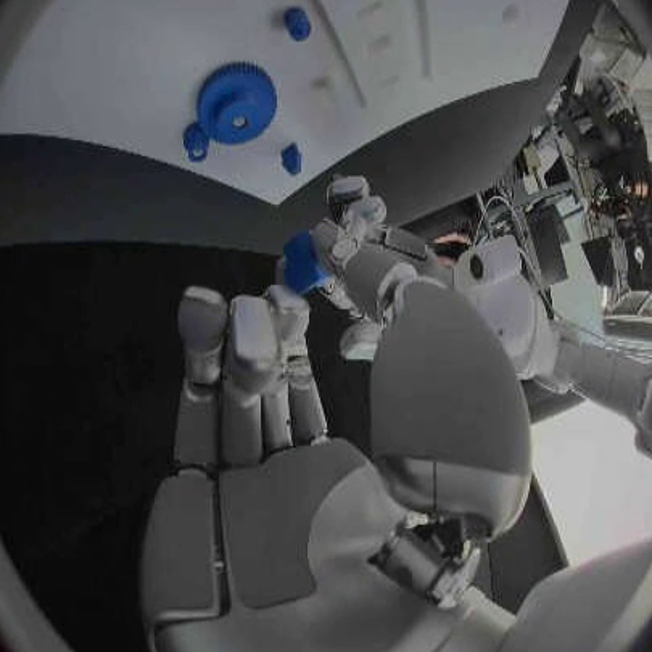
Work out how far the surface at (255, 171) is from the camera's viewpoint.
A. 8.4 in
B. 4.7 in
A
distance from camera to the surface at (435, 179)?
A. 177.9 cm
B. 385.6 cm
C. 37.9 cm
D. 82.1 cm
C
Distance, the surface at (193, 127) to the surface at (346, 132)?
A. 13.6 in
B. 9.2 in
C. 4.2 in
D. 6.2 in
D
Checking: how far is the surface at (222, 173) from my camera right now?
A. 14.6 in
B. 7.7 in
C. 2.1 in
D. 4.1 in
B
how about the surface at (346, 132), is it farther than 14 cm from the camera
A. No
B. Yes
B
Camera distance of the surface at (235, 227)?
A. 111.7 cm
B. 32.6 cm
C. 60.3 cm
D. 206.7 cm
B
